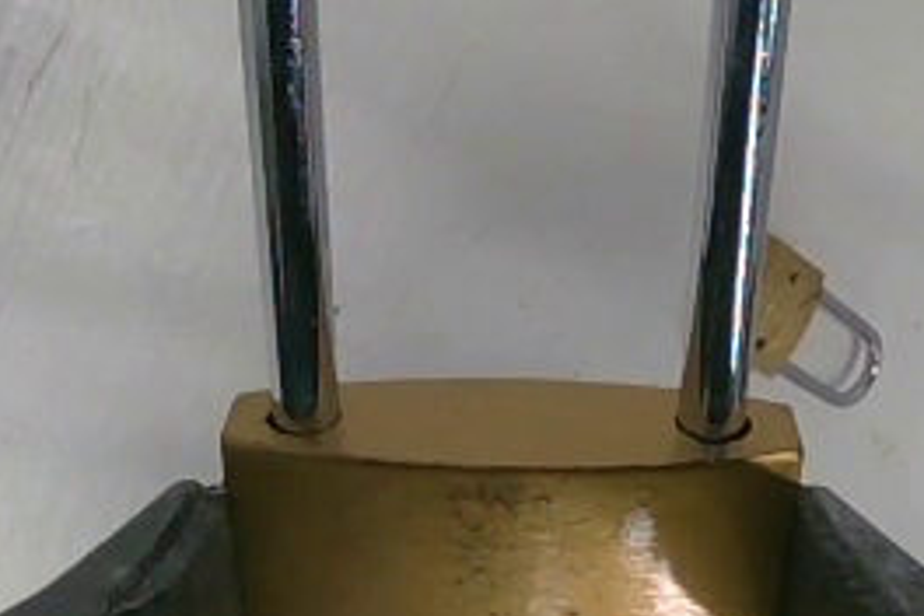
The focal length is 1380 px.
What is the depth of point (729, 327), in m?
0.13
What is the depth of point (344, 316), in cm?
26.6
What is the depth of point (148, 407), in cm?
24.6
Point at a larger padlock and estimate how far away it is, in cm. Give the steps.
Pixel: (512, 579)
Opposite edges: (260, 213), (764, 213)
Apparent size = 764 - 260 = 504 px
Physical size ~ 4.5 cm
Distance = focal length * physical size / apparent size = 1380 * 4.5 / 504 = 12.3 cm
